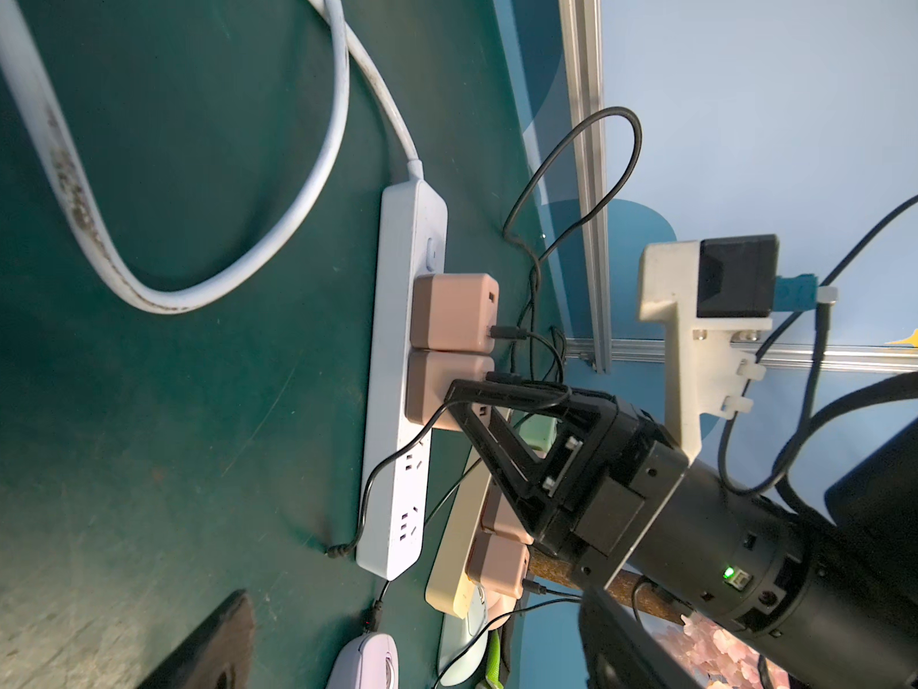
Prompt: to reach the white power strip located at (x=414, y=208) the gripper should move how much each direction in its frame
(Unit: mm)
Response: left by 1; up by 68; forward by 166

